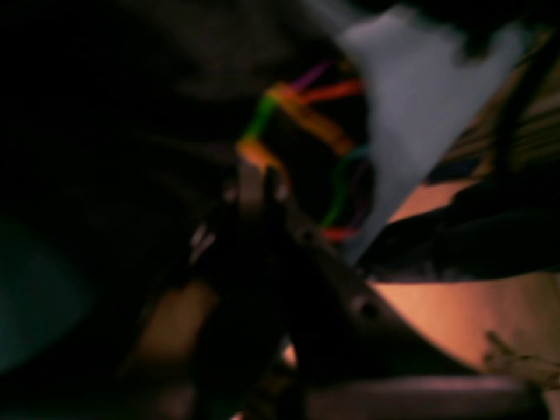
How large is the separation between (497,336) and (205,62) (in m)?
2.358

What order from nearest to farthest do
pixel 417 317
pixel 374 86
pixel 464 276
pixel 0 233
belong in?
1. pixel 0 233
2. pixel 374 86
3. pixel 464 276
4. pixel 417 317

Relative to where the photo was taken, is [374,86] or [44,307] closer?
[44,307]

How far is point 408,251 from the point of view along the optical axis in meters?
1.125

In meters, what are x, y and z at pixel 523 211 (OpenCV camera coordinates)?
(0.590, 0.004, 0.824)

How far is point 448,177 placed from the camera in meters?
0.938

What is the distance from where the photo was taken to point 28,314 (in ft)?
0.435

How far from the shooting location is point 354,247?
249mm

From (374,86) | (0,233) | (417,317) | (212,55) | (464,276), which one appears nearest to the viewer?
(0,233)

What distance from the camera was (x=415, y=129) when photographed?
1.074 ft

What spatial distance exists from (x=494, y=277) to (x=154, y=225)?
98.6cm

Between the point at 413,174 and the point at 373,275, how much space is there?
1.022 m

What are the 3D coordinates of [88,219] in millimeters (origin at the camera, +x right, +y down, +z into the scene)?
(-97, 5, 153)

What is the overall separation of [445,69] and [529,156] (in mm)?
583

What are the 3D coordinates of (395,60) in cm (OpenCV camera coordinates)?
(11.3, -14.8, 32.6)

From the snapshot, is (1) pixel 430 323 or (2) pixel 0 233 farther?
(1) pixel 430 323

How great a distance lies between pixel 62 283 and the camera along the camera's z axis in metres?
0.142

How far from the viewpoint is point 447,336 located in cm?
169.4

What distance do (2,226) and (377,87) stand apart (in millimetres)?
298

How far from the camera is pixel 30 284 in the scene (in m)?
0.135

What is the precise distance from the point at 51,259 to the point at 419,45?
391 mm

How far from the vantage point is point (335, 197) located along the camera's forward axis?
24.1 centimetres
